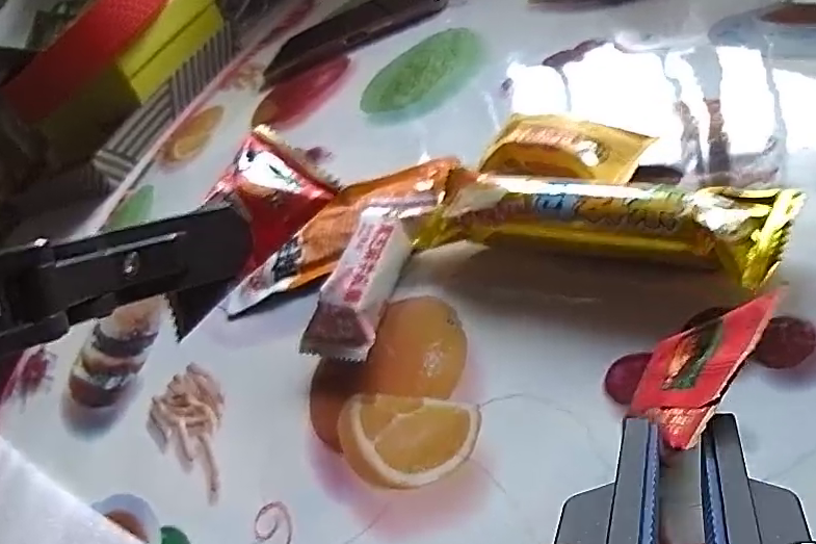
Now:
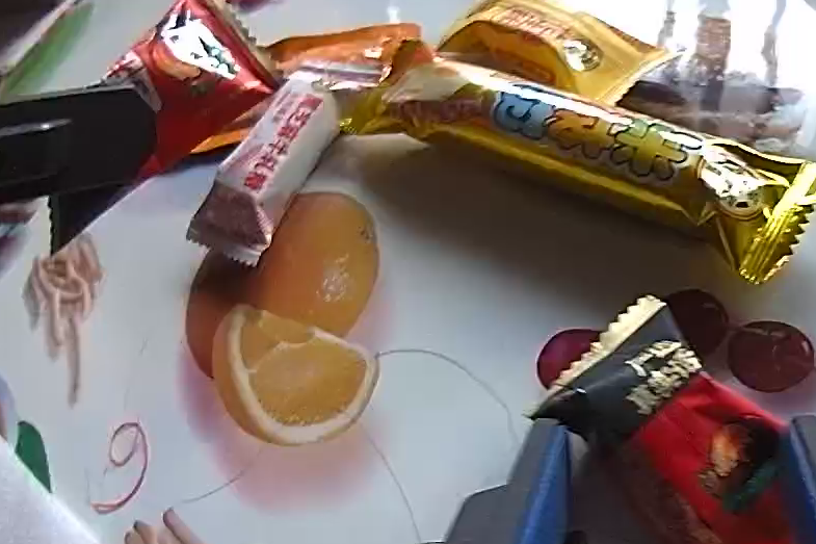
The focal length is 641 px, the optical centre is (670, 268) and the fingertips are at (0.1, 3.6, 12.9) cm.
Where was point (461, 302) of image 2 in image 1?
[537, 355]
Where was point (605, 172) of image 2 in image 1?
[627, 233]
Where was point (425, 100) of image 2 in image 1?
[478, 209]
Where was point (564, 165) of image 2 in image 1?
[595, 235]
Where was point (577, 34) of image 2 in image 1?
[586, 137]
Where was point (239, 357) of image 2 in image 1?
[362, 432]
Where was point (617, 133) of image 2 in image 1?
[630, 202]
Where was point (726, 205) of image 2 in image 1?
[720, 236]
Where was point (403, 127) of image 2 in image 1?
[465, 235]
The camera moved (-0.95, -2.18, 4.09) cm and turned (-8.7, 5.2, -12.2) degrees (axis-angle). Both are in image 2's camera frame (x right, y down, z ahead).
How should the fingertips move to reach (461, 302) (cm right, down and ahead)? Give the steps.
Match in image 1: (537, 355)
Lens distortion: small
Corrected for the turn = (537, 355) rotated by (8.7, -5.2, 12.2) degrees = (471, 222)
Disparity in y = 222 - 302 = -80 px
Pixels from centre = 222 - 268 = -46 px
Depth = (focal length × move down - pixels from centre × move ahead) / disparity = (641 × (-2.18) - (-46) × 4.09) / (-80) = (-1397.38 - (-188.14)) / (-80) = -1209.24 / (-80) = 15.1 cm
Right of the camera ≈ -5.1 cm
Down from the camera ≈ 0.8 cm
Offset = (right, down, depth) - fingertips = (-5.1, 0.8, 15.1) - (0.1, 3.6, 12.9) = (-5.2, -2.8, 2.2) cm
Between the fingers? no
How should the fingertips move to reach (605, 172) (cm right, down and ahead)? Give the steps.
Match in image 1: (627, 233)
Lens distortion: small
Corrected for the turn = (627, 233) rotated by (8.7, -5.2, 12.2) degrees = (586, 119)
Disparity in y = 119 - 172 = -53 px
Pixels from centre = 119 - 268 = -149 px
Depth = (focal length × move down - pixels from centre × move ahead) / disparity = (641 × (-2.18) - (-149) × 4.09) / (-53) = (-1397.38 - (-609.41)) / (-53) = -787.97 / (-53) = 14.9 cm
Right of the camera = (x - centre x) × depth / focal length = (605 - 670) × 14.9 / 641 = -1.5 cm
Down from the camera = (y - centre y) × depth / focal length = (172 - 268) × 14.9 / 641 = -2.2 cm
Offset = (right, down, depth) - fingertips = (-1.5, -2.2, 14.9) - (0.1, 3.6, 12.9) = (-1.6, -5.8, 2.0) cm
Between the fingers? no
